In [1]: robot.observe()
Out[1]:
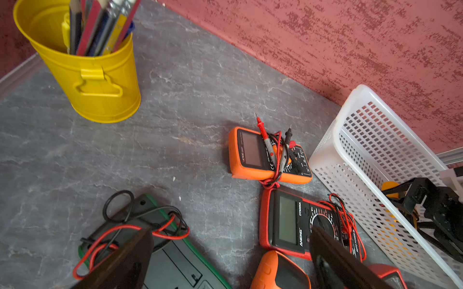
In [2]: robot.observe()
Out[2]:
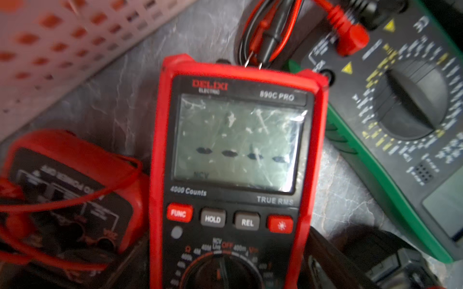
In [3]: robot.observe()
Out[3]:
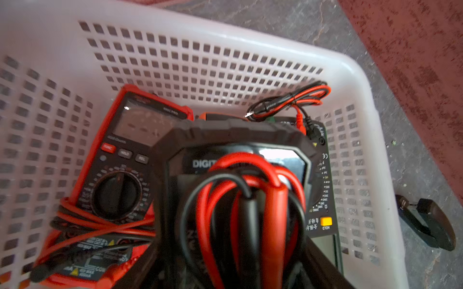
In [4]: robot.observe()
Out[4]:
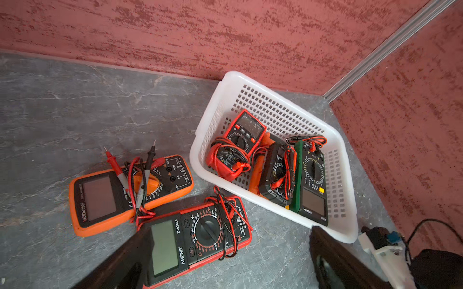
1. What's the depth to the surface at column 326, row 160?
17.0 inches
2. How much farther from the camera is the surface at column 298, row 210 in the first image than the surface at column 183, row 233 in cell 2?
7.8 inches
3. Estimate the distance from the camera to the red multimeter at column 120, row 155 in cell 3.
6.1 inches
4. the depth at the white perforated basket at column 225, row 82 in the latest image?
14.0 inches
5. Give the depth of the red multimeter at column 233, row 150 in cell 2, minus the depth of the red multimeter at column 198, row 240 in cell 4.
-7.7 inches
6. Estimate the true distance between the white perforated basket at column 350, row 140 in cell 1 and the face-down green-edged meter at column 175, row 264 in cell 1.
19.4 inches
